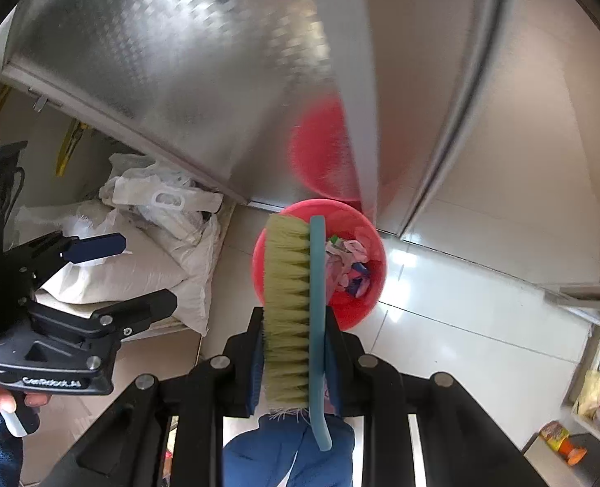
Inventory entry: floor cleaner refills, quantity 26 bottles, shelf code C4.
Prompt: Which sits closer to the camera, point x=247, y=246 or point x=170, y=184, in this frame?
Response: Of point x=247, y=246 and point x=170, y=184, nearest the camera position is point x=170, y=184.

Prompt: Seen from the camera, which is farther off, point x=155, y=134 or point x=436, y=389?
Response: Between point x=436, y=389 and point x=155, y=134, the one that lies farther from the camera is point x=155, y=134.

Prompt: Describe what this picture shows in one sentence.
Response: A black gripper holds a brush with pale bristles and a blue-green back above a red bucket on a tiled floor, beside shiny metal panels and some white bags.

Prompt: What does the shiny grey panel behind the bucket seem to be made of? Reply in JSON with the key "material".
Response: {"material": "metal"}

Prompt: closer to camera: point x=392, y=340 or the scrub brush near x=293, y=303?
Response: Between point x=392, y=340 and the scrub brush near x=293, y=303, the lens is nearest to the scrub brush near x=293, y=303.

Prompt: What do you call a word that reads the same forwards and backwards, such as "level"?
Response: A word that reads the same in both directions is called a palindrome.

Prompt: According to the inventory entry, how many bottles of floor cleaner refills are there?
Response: The entry lists 26 bottles of floor cleaner refills.

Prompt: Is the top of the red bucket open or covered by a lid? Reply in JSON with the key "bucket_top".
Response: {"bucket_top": "open"}

